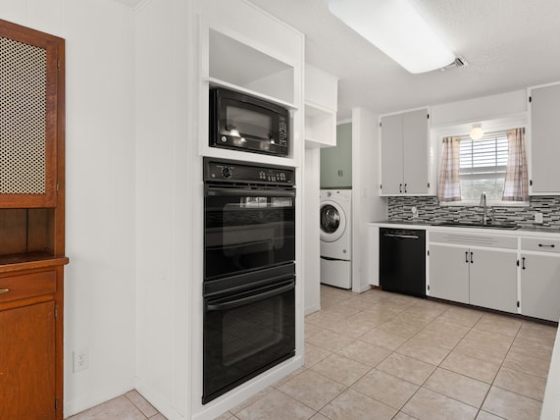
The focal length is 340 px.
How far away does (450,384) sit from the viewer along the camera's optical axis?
2266 mm

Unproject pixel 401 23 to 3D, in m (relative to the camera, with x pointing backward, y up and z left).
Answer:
(-2.13, 1.17, -0.76)

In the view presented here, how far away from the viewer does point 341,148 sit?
4.68 m

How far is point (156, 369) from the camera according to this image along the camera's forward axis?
6.80ft

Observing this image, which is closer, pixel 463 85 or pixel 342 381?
pixel 342 381

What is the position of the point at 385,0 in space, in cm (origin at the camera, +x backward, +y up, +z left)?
(-191, 118, -60)

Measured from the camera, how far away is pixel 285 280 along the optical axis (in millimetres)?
2343

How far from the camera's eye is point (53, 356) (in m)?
1.82

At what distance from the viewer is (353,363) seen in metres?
2.56

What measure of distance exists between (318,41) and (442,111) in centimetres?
236

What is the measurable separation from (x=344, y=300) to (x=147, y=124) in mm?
3017

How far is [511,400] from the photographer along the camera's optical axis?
6.78ft

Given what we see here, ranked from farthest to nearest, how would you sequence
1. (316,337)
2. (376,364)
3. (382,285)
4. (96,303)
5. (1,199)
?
(382,285), (316,337), (376,364), (96,303), (1,199)

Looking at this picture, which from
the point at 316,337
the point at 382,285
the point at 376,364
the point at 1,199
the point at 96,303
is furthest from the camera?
the point at 382,285

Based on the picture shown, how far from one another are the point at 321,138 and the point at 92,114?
2.15 metres

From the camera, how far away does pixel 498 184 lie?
13.6ft

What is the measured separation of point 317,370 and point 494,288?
2.33m

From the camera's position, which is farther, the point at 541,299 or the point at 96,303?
the point at 541,299

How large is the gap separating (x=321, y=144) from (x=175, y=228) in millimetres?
2116

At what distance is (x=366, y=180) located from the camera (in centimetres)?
458

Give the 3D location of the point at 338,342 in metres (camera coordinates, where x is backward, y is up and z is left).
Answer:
(-2.92, -1.14, -0.50)

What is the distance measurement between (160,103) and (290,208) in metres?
1.06

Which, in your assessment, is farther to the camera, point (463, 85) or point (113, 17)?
point (463, 85)
